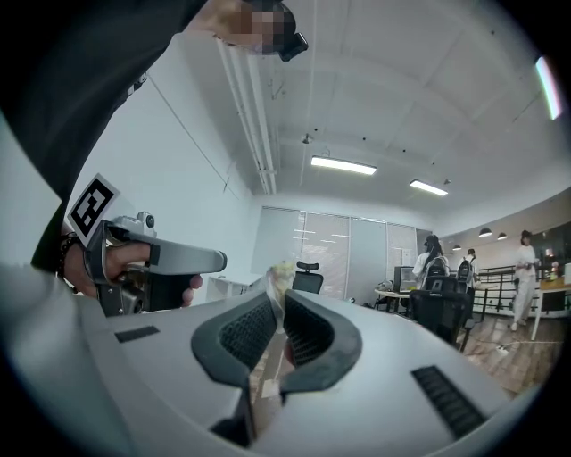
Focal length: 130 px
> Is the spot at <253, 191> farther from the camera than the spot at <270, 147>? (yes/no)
Yes
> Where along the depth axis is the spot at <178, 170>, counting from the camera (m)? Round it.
1.0 m
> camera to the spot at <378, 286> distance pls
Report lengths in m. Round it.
2.3 m
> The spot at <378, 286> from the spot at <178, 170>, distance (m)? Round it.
3.7 m
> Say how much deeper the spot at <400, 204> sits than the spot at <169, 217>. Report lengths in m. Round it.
2.2 m
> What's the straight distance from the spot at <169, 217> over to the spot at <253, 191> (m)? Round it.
2.6 m
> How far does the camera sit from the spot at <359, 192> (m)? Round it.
3.4 m
